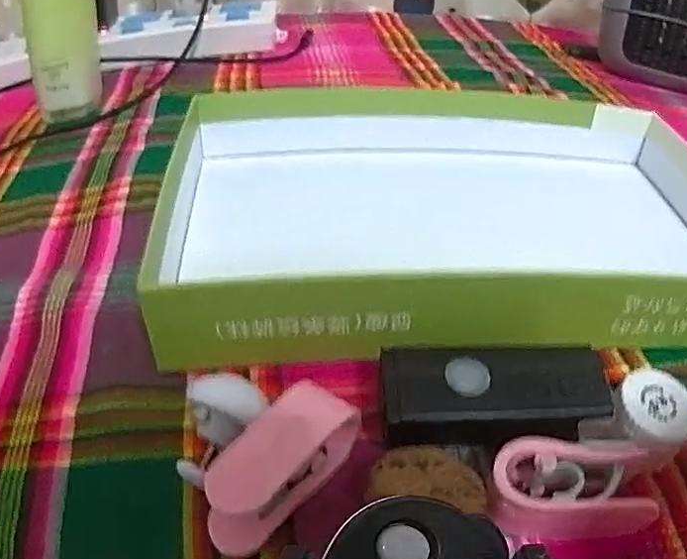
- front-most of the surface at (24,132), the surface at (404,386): surface at (404,386)
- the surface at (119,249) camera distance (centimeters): 25
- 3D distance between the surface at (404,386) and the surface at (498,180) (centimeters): 16
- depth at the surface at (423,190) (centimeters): 28
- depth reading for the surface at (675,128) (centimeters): 38
